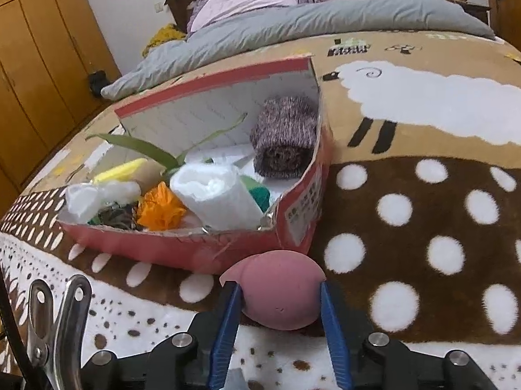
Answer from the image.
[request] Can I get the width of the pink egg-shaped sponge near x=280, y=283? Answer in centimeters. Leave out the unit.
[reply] 4.0
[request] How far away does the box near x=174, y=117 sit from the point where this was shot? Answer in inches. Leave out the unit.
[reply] 11.5
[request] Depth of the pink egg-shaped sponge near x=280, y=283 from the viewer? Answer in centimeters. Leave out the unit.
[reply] 11.8
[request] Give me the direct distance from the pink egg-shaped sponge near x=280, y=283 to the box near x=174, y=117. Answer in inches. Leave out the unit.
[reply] 10.4
